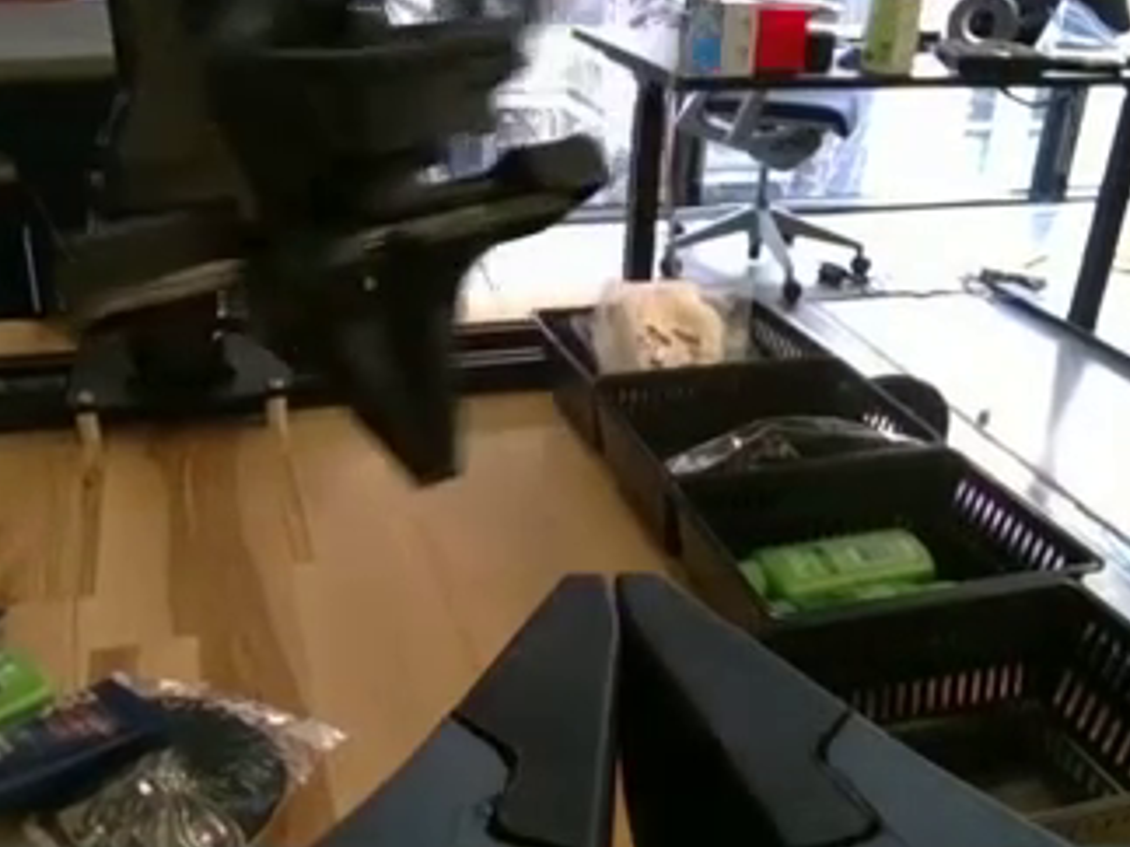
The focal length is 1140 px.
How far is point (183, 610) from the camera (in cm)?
50.3
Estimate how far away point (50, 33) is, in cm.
107.5
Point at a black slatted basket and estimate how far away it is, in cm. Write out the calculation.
Pixel: (781, 505)
Edge pixels: (685, 562), (1042, 513)
Span in pixels = sqrt((1042 - 685)^2 + (562 - 513)^2) = 360 px
Real span ≈ 16.2 cm
Distance = focal length * real span / span in pixels = 1140 * 16.2 / 360 = 51.3 cm
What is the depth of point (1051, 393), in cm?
287.4
